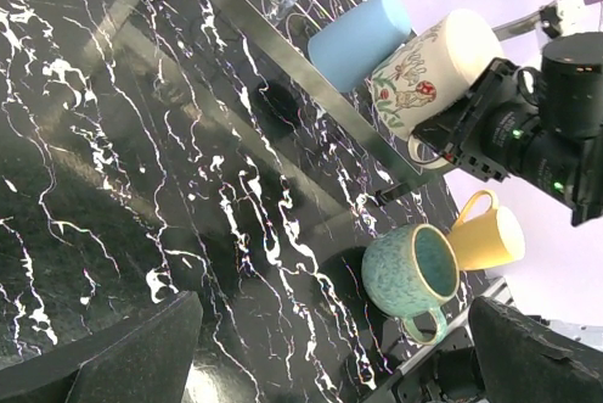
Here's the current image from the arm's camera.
Input: Relative to the teal mug seen at column 410, row 266, is the camera's pointing error a rightward one?
Output: No.
Input: Bucketing x into two bins where bin 0 is the right half, which does the teal mug seen at column 410, row 266 fall in, column 1 or column 0?
Output: Column 0.
